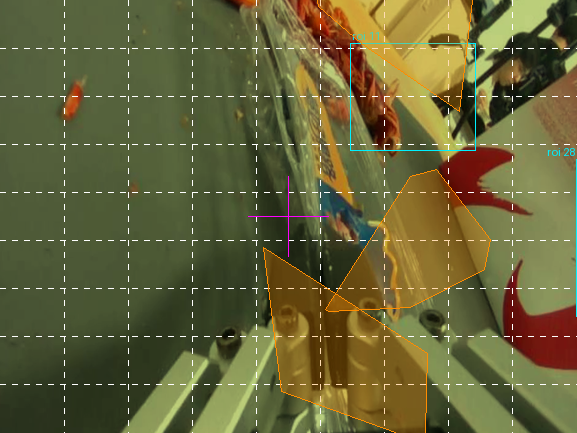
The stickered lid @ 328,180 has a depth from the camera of 6.4 in.
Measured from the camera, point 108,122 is 4.5 in away.
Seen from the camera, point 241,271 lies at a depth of 5.2 in.
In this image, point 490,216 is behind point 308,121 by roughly 10.1 in.
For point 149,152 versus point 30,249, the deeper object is point 149,152.
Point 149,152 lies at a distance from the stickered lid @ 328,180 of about 3.5 in.
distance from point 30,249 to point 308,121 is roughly 5.1 in
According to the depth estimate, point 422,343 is 3.1 in from the camera.
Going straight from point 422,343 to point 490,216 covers 17.0 in.
